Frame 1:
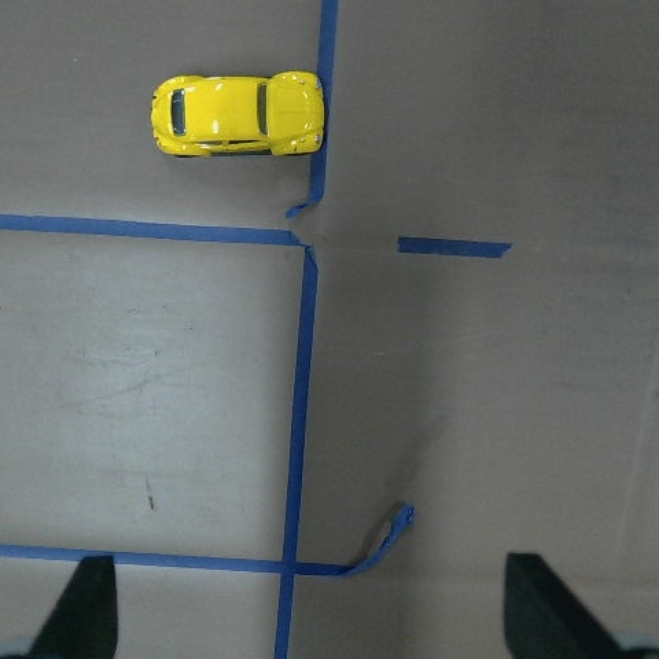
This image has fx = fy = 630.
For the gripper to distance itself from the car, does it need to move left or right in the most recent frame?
right
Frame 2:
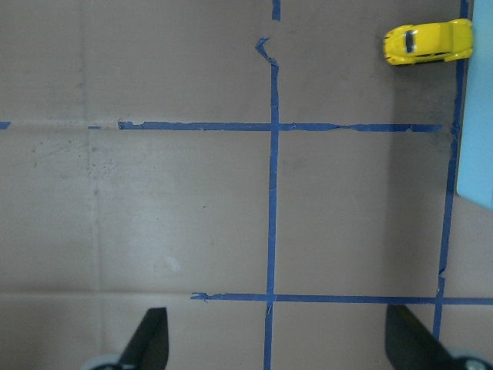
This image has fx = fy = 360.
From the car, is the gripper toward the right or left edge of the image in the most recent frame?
left
